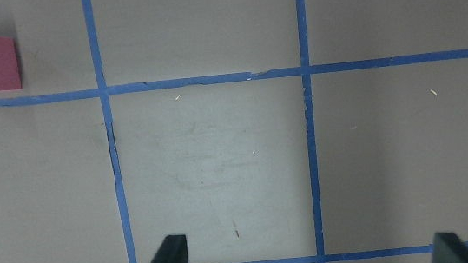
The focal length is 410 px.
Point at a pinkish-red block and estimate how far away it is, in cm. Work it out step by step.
Location: (8, 78)
Edges: (8, 38), (8, 89)
Size in pixels = 89 - 38 = 51 px
Real size: about 5.9 cm
Depth = focal length * real size / size in pixels = 410 * 5.9 / 51 = 47.4 cm
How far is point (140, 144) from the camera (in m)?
0.493
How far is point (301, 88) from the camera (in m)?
0.479
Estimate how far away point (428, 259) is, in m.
0.521
